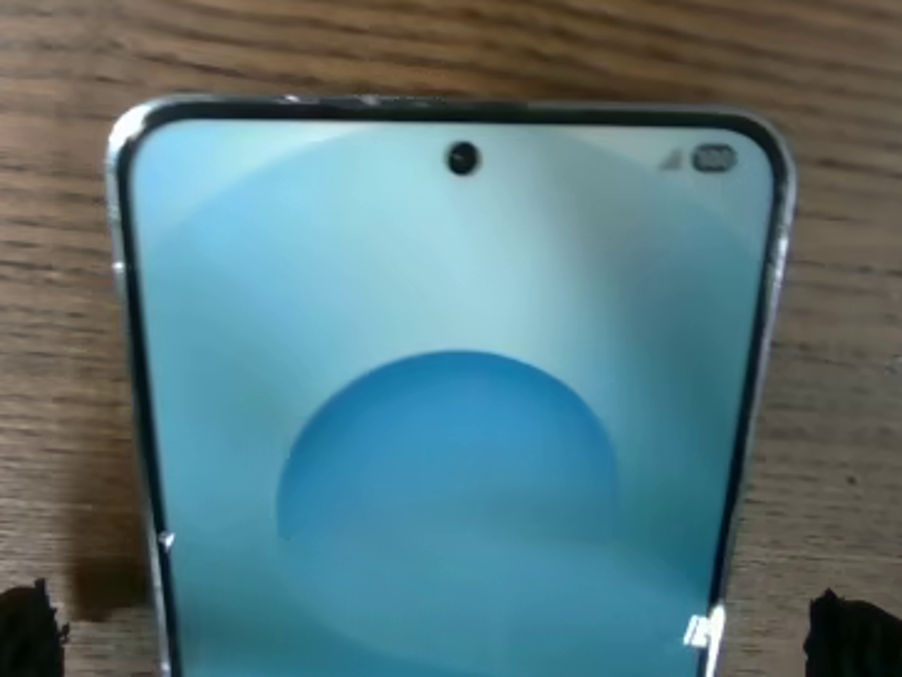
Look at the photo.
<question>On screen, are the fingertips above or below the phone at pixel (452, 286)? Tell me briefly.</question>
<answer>In the 2D image, the fingertips are below the phone at pixel (452, 286).</answer>
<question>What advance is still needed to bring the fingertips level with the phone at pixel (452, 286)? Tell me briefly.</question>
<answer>That'd be 0.008 metres.</answer>
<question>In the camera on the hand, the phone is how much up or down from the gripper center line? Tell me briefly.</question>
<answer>That's 0.041 metres up, gripper frame.</answer>
